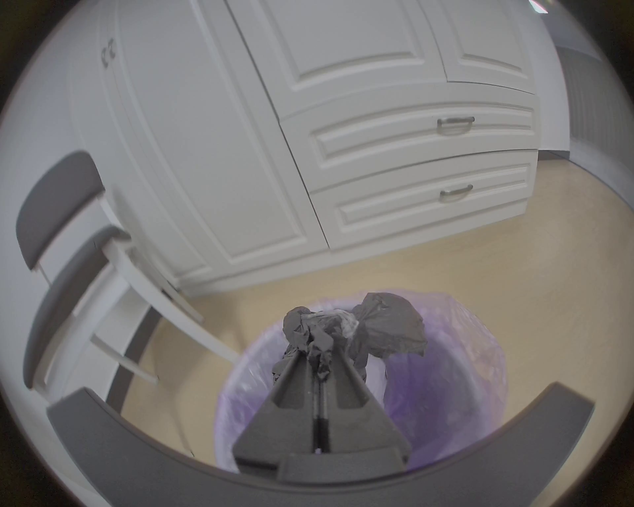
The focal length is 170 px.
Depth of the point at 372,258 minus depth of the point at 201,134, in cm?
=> 23.1 centimetres.
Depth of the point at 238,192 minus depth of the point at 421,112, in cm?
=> 14.3 centimetres.
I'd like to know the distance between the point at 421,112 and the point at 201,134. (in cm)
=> 50.9 centimetres.
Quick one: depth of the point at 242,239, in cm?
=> 51.1 centimetres.
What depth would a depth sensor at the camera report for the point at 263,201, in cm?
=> 43.1 centimetres.
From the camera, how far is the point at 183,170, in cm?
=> 36.4 centimetres.
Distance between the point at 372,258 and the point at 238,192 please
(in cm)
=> 44.6 centimetres.
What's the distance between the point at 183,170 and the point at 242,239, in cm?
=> 27.0 centimetres.
